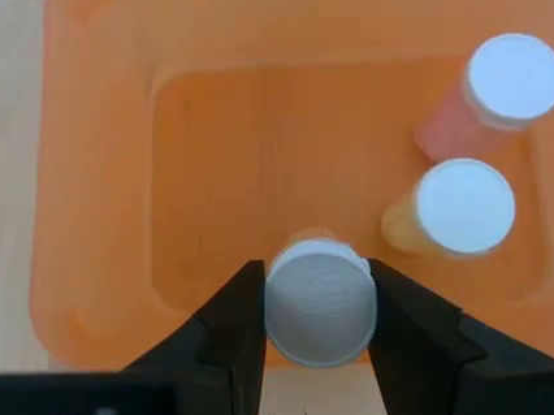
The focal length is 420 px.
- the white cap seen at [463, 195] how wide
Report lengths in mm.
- Probably around 25 mm.
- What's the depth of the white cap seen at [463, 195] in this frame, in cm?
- It's roughly 11.1 cm from the lens.
